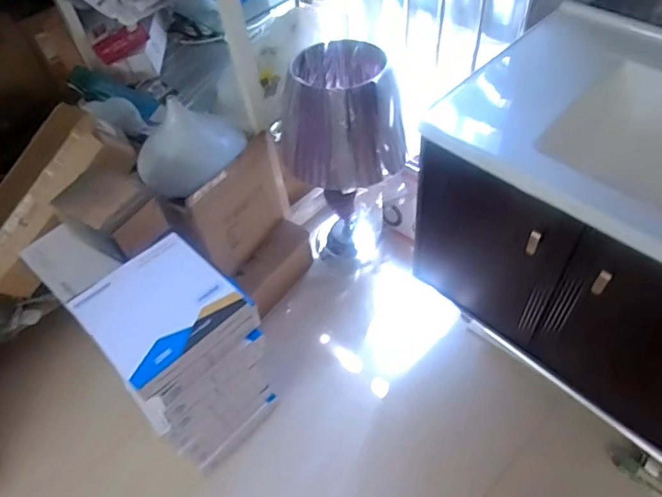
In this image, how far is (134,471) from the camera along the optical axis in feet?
4.52

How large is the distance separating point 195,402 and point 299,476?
393mm

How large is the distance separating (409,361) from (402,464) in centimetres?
27.0

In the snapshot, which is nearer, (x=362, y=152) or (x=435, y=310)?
(x=362, y=152)

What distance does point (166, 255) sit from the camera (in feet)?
3.39

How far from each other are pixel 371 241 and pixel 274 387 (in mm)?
565

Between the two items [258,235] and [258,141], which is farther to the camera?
[258,235]

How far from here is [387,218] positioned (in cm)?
163.6

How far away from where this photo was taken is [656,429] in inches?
37.41

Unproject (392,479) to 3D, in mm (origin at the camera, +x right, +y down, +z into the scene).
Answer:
(156, 590, 1278)

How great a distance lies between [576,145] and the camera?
97.5 cm

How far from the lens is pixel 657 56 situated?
87.3 cm

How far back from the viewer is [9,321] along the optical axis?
1405mm

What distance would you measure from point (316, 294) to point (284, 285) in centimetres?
10.2

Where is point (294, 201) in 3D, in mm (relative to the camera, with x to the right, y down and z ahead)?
(-117, -152, 1619)

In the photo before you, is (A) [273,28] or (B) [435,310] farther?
(B) [435,310]

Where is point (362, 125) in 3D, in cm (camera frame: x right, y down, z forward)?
(7.4, -28.6, 116.4)

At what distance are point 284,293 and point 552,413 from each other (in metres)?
0.81

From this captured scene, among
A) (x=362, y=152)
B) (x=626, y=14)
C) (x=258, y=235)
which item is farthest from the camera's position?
(x=258, y=235)

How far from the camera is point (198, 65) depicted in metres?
1.83

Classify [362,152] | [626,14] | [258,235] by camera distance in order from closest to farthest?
[626,14]
[362,152]
[258,235]

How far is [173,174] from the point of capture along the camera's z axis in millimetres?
1261

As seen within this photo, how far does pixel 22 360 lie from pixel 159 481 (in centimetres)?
51.6
